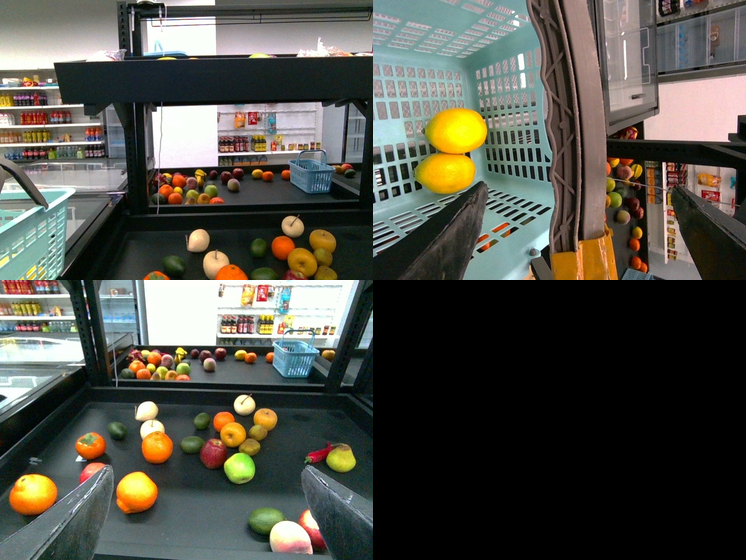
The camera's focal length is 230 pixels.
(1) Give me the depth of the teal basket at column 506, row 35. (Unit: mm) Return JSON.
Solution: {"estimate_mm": 319}
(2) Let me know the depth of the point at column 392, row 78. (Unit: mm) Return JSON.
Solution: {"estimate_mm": 301}
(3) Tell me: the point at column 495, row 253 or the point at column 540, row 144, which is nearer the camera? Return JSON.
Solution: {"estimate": "point at column 495, row 253"}
